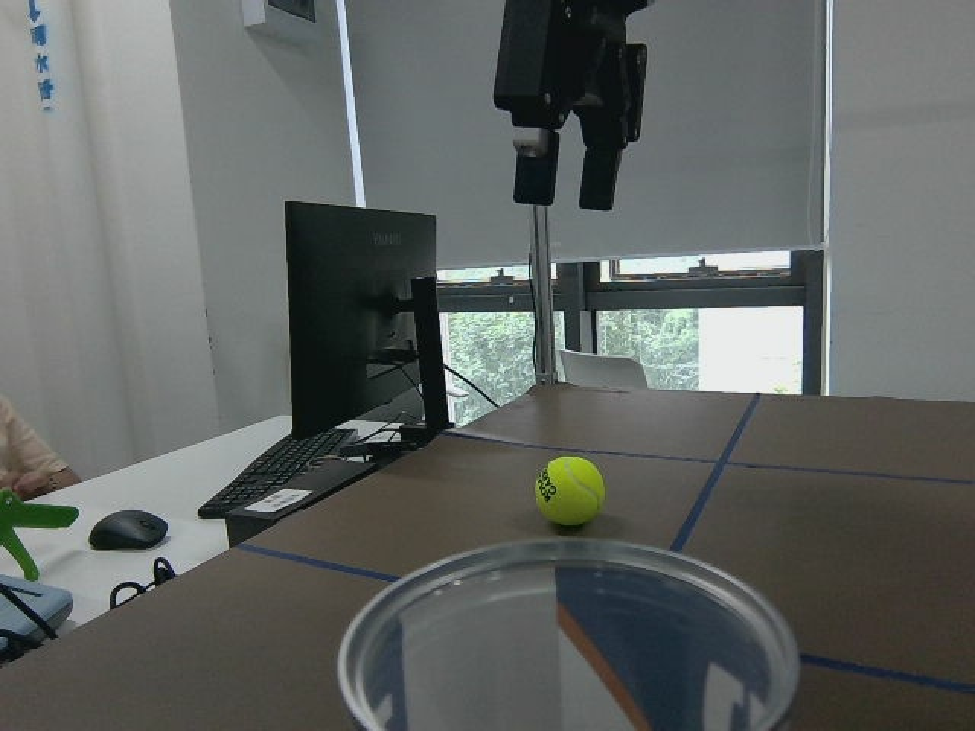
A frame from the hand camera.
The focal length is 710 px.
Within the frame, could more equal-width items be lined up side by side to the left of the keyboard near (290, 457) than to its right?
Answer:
no
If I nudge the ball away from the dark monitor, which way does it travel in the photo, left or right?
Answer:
right
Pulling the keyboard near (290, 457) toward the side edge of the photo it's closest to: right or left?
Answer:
left
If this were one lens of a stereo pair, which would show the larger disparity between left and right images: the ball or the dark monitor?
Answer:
the ball
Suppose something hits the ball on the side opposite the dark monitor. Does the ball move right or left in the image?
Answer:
left
